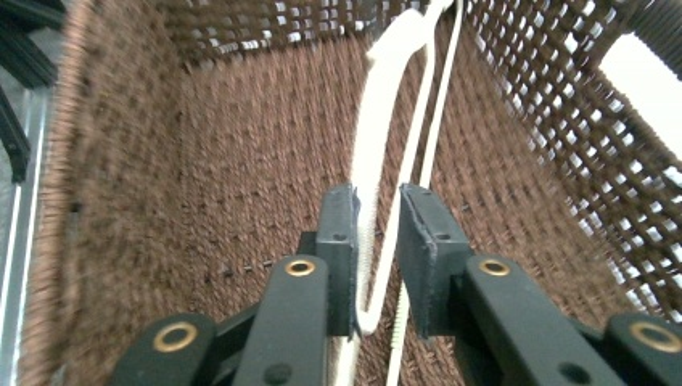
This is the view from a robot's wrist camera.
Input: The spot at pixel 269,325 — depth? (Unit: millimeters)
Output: 57
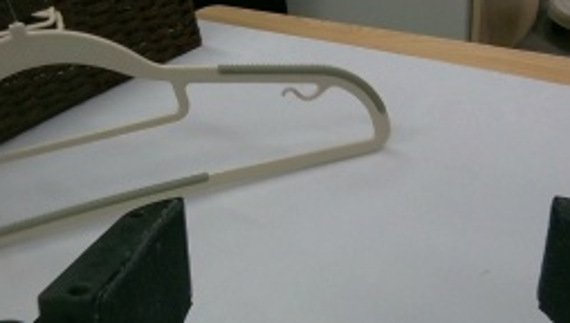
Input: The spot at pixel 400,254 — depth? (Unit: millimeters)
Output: 269
